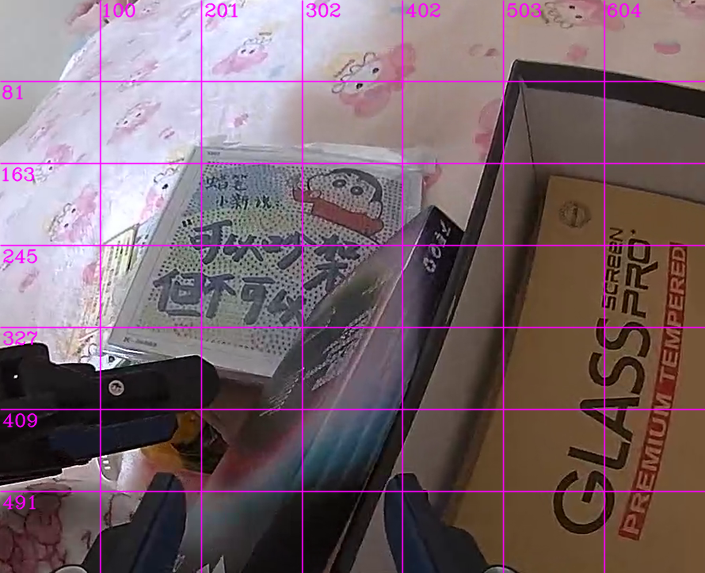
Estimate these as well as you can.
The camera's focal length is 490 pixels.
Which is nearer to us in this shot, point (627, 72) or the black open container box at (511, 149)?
Pretty sure it's the black open container box at (511, 149).
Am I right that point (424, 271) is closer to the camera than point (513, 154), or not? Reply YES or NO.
YES
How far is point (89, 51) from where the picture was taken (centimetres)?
It's roughly 84.4 centimeters from the lens.
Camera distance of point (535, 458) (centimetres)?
Approximately 19.6 centimeters.
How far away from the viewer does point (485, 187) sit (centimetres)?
Around 18.6 centimeters.
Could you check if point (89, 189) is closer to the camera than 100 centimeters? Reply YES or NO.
YES
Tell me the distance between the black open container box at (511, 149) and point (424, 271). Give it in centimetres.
Straight line: 7.7 centimeters.
